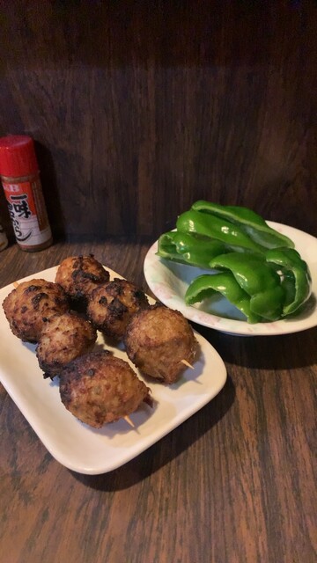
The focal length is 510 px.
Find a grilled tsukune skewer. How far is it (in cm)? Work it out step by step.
Position in the image: (101, 389)
Endpoints: (60, 382), (150, 397)
Apparent size = √((150 − 60)² + (397 − 382)²) = 91 px
Real size ≈ 4.8 cm
Distance = focal length × real size / apparent size = 510 × 4.8 / 91 = 26.9 cm
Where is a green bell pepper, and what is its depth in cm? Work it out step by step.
Position in the image: (245, 223)
Endpoints: (195, 201), (293, 246)
Apparent size = √((293 − 195)² + (246 − 201)²) = 108 px
Real size ≈ 7.8 cm
Distance = focal length × real size / apparent size = 510 × 7.8 / 108 = 36.8 cm
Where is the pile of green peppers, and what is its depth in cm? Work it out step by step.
Position in the image: (239, 260)
Endpoints: (177, 223), (305, 301)
Apparent size = √((305 − 177)² + (301 − 223)²) = 150 px
Real size ≈ 9.9 cm
Distance = focal length × real size / apparent size = 510 × 9.9 / 150 = 33.7 cm
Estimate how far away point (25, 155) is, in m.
0.393
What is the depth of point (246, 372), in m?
0.326
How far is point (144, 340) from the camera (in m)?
0.297
